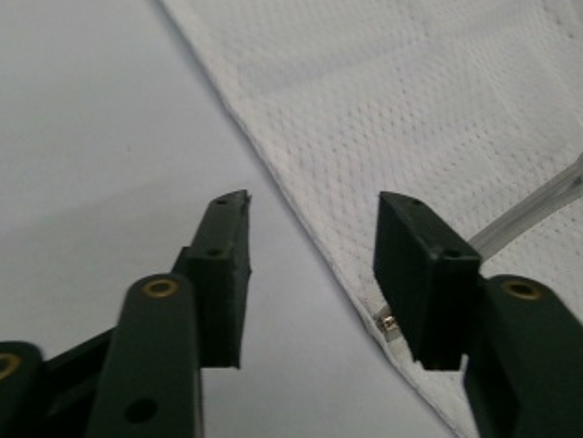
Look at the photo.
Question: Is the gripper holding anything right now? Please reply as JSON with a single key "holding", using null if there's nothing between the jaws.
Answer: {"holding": null}

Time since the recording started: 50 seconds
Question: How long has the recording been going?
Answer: 50 seconds

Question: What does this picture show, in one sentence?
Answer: An open black gripper hovers over a white mesh fabric item with a zipper, lying on a pale, smooth surface.

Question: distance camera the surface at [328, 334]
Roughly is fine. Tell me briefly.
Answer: Approximately 16 cm.

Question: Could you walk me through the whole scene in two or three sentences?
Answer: Two dark gripper jaws reach in from the bottom of the view, spread apart over a plain pale surface. On the right lies a white mesh-textured fabric item with a grey zipper-like strip and a small shiny metal piece near its edge. The fabric's edge runs diagonally from the upper left down to the lower right.

